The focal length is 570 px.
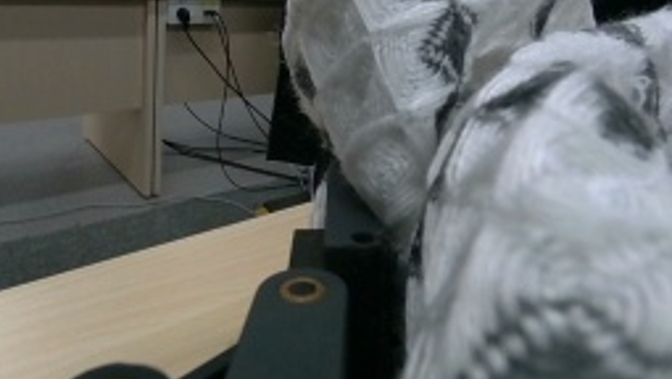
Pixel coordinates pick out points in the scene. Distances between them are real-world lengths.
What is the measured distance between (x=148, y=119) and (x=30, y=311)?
1371 mm

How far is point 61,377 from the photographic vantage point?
17.46 inches

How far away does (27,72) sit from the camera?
1.48 metres

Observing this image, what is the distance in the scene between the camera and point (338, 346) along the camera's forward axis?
71 millimetres

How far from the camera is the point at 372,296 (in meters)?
0.09

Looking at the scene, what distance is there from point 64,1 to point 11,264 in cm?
70.0

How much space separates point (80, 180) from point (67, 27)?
622 mm

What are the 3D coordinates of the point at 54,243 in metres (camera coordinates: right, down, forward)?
(-0.785, 0.149, 1.618)

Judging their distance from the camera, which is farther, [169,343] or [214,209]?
[214,209]

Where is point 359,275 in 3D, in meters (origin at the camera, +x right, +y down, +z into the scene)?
(0.004, 0.014, 0.092)

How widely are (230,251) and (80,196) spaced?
1.43 m

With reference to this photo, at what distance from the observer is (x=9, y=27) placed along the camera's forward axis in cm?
140.6

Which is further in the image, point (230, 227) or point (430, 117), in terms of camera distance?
point (230, 227)

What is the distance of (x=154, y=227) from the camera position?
1.76 metres

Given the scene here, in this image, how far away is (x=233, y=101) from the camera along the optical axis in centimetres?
201.9

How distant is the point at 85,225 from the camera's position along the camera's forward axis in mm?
1727

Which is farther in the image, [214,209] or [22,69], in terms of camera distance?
[214,209]
